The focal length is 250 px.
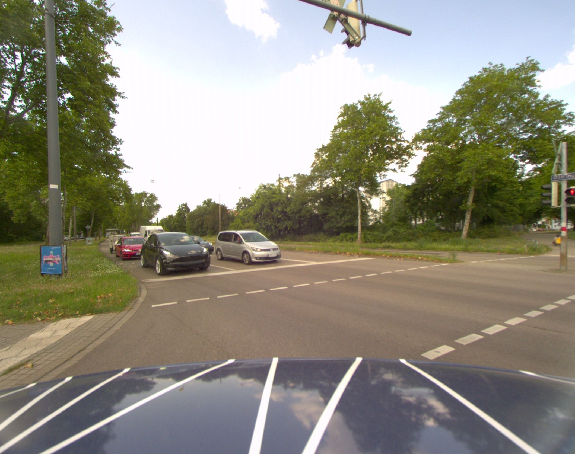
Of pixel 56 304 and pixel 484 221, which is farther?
pixel 484 221

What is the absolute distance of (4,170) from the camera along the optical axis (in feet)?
53.2

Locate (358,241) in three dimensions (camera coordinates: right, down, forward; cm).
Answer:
(738, 150, 2608)

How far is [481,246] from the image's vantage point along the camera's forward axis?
1800 cm

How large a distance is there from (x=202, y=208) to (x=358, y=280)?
227 ft

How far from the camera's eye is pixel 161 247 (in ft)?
31.4

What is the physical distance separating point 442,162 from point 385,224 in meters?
11.5

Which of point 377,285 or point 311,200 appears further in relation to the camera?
point 311,200

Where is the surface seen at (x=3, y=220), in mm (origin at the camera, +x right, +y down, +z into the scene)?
(-41762, -928, 34392)

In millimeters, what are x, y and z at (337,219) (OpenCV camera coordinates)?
(5894, -896, 29829)

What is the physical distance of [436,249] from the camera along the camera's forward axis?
18.8 metres

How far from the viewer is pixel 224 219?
63.1 meters

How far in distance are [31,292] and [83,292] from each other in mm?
1717

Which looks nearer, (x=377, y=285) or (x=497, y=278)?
(x=377, y=285)

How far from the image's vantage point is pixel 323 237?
3160 centimetres

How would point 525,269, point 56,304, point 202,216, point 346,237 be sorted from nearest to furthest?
point 56,304 → point 525,269 → point 346,237 → point 202,216

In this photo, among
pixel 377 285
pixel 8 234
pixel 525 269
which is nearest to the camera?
pixel 377 285

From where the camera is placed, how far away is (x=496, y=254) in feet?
53.1

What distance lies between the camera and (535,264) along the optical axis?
37.8 feet

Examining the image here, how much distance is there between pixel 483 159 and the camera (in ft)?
58.0

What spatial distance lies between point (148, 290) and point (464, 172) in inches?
863

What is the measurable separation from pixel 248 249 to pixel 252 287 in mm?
3963

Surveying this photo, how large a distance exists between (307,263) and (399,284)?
517cm
